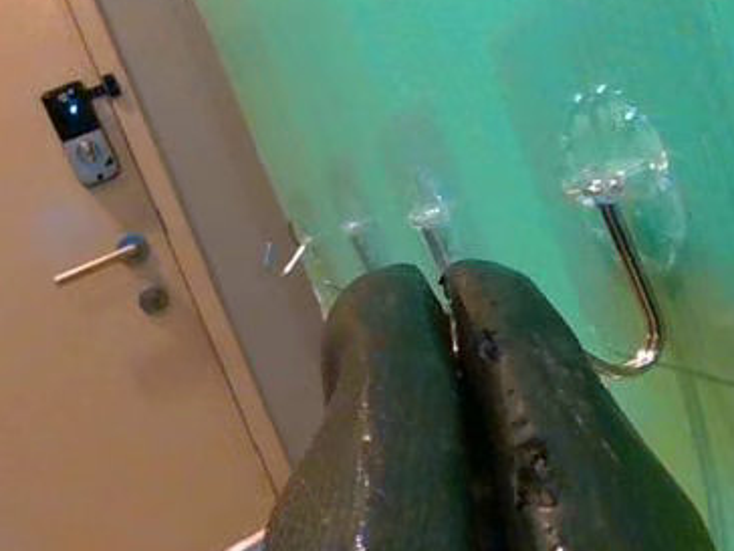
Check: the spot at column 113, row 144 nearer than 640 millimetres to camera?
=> no
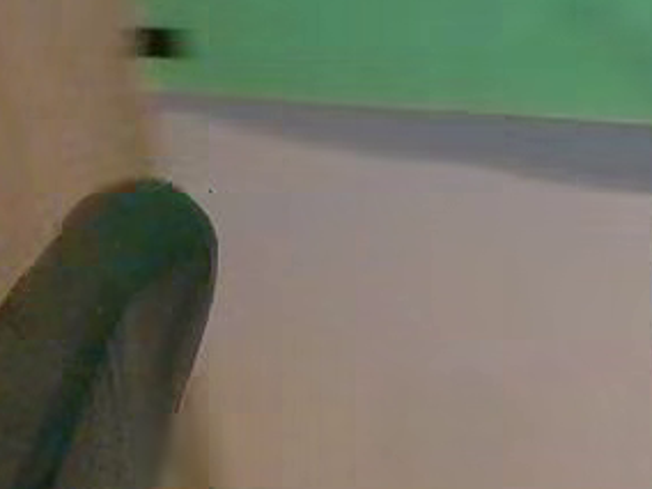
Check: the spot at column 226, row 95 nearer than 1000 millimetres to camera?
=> yes
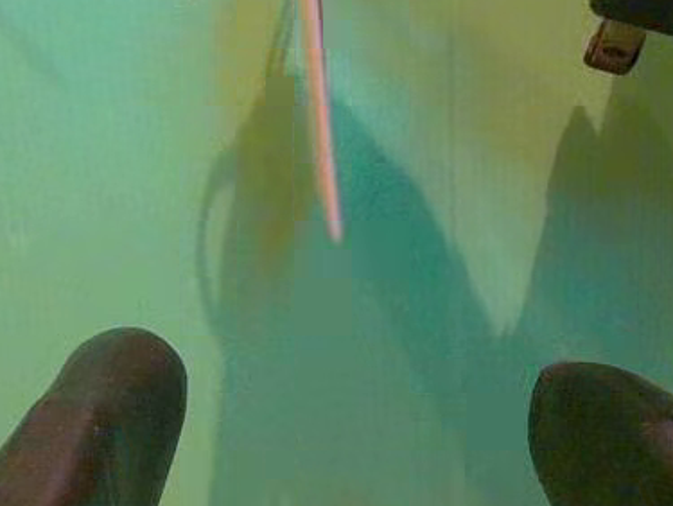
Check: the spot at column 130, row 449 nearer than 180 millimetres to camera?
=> yes
